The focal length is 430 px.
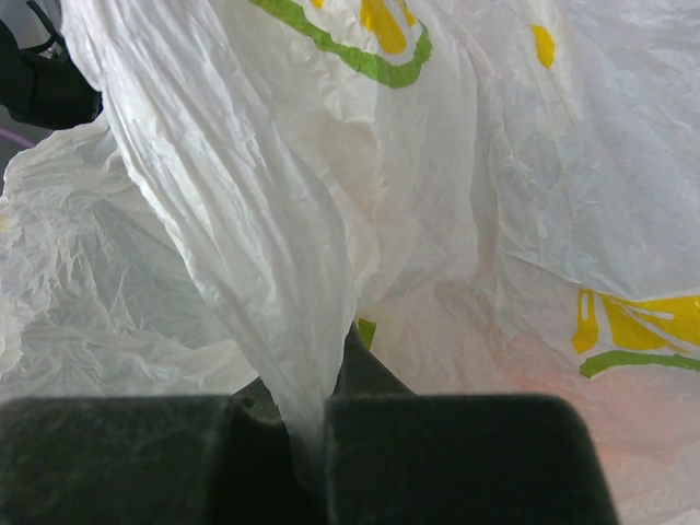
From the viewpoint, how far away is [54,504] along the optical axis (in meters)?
0.029

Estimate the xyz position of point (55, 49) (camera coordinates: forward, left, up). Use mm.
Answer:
(476, 334, 241)

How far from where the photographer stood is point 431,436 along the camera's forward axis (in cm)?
3.2

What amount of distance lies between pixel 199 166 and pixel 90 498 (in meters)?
0.074

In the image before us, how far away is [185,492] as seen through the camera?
30mm

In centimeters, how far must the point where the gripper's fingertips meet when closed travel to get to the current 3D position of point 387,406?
11.6

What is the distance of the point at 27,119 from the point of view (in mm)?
376

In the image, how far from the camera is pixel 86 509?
2.9 cm

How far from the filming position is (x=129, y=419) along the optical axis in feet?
0.108

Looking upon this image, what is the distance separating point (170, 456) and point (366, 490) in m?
0.014

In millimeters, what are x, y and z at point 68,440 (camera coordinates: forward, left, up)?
(32, 21, -13)

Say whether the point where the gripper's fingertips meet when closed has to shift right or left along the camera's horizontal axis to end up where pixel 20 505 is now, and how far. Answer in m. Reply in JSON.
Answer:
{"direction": "left", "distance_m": 0.017}

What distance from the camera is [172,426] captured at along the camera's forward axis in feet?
0.107

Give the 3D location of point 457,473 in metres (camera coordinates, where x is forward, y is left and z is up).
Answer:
(0.030, -0.007, -0.015)

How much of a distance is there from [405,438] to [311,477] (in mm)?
34

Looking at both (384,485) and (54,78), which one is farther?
(54,78)

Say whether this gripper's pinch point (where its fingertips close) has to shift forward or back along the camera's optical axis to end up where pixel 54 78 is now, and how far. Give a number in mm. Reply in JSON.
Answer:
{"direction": "forward", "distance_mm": 235}

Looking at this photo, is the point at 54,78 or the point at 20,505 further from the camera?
the point at 54,78

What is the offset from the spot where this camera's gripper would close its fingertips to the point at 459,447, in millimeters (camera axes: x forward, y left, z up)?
(-118, -14, 6)

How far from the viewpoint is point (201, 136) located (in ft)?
0.300

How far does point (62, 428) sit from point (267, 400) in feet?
0.150

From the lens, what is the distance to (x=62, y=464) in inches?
1.21

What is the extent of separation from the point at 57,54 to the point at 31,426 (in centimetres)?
58.8
